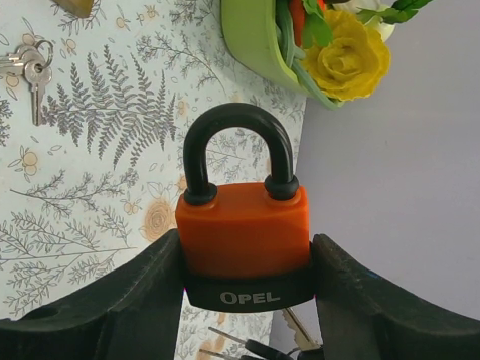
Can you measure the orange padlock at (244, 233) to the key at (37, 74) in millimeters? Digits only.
223

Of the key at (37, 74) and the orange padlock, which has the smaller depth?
orange padlock

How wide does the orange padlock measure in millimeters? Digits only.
41

